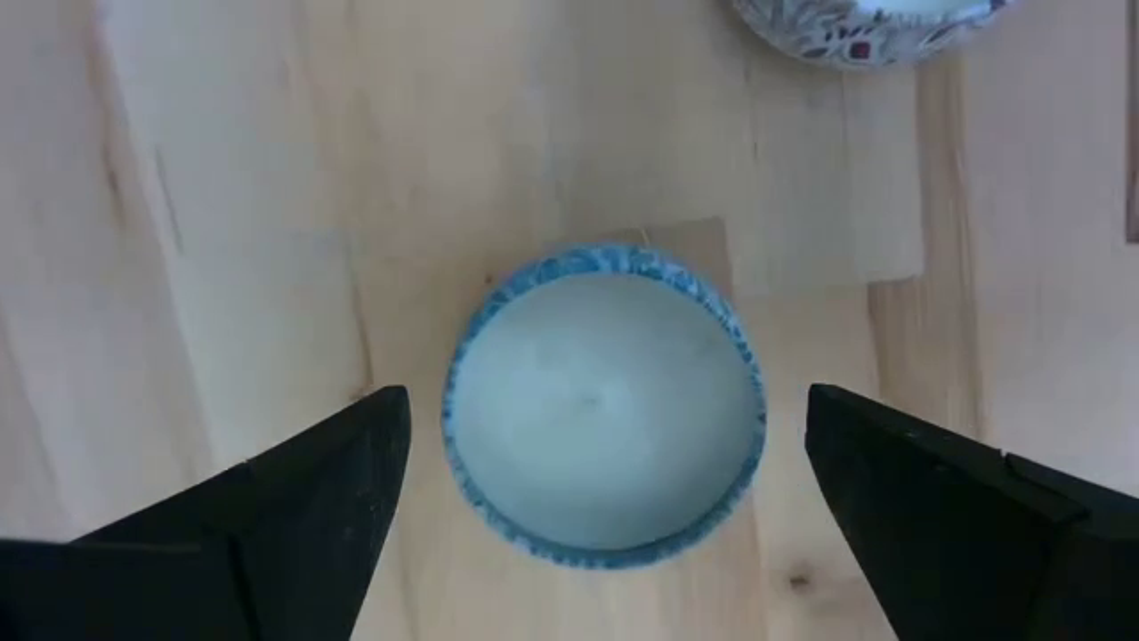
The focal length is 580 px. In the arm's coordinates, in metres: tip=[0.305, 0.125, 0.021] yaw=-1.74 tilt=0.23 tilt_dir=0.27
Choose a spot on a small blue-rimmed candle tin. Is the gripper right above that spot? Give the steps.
Small blue-rimmed candle tin: at (605, 413)
Spot straight below the gripper: (621, 417)
Error right in the image ≈ -0.003 m
Error up in the image ≈ 0.000 m
Image right, in the arm's axes = (cos(yaw), sin(yaw)) = (cos(-1.74), sin(-1.74)) = (-0.168, -0.986)
Image up, in the arm's axes = (-sin(yaw), cos(yaw)) = (0.986, -0.168)
Move = error right · image right + error up · image up = -0.003 · (-0.168, -0.986) + 0.000 · (0.986, -0.168) = (0.001, 0.003) m
Target = tip + move = (0.305, 0.125) + (0.001, 0.003) = (0.306, 0.128) m
Distance to move = √(0.001² + 0.003²) = 0.003 m
Lined up (within 0.02 m)? 0.003 < 0.02, so yes
